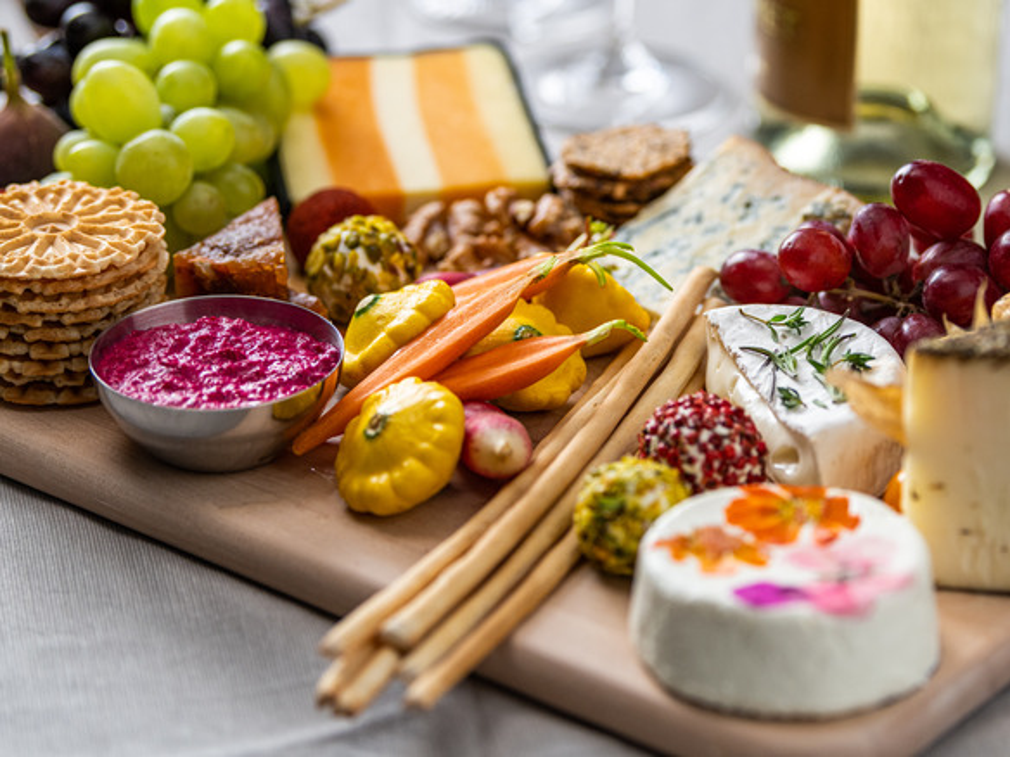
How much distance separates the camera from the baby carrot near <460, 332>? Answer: 23.5 in
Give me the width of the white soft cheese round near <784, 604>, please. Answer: 2.8 in
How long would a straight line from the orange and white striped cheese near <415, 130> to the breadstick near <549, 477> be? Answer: 9.9 in
